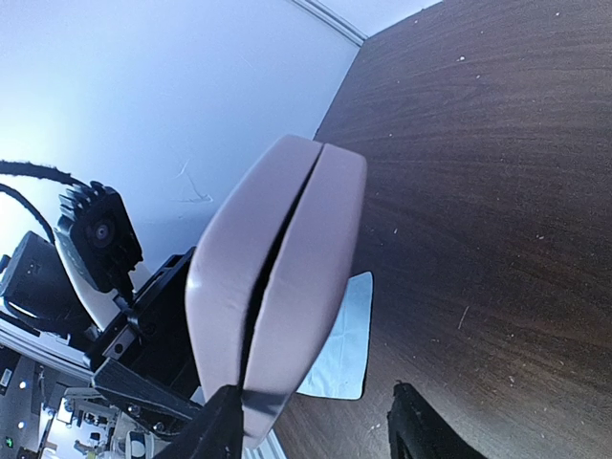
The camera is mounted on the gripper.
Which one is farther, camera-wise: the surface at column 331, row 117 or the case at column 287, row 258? The surface at column 331, row 117
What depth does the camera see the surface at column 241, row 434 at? Around 8.7 cm
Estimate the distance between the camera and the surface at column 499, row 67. Around 27.7 cm
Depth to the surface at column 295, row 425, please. Around 32.9 cm
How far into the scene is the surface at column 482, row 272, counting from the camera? Around 22.3 cm
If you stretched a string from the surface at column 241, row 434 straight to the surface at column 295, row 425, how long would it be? Around 29.2 cm
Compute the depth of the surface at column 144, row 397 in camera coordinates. Around 12.4 cm
